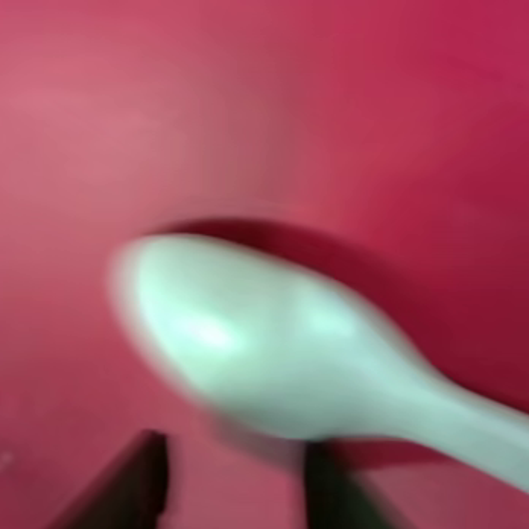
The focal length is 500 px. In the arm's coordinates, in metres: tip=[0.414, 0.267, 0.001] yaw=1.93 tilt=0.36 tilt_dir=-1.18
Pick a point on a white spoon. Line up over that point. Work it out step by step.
White spoon: at (272, 344)
Spot straight below the gripper: (241, 432)
Offset right in the picture ≈ 0.007 m
Offset up in the picture ≈ 0.026 m
Picture right, in the arm's axes = (cos(yaw), sin(yaw)) = (cos(1.93), sin(1.93)) = (-0.352, 0.936)
Picture up, in the arm's axes = (-sin(yaw), cos(yaw)) = (-0.936, -0.352)
Move = offset right × picture right + offset up × picture up = 0.007 × (-0.352, 0.936) + 0.026 × (-0.936, -0.352) = (-0.027, -0.003) m
Goal = tip + move = (0.414, 0.267) + (-0.027, -0.003) = (0.387, 0.264) m
Length of the move = √((-0.027)² + (-0.003)²) = 0.027 m
Lined up before moving (within 0.02 m)? 0.027 ≥ 0.02, so no
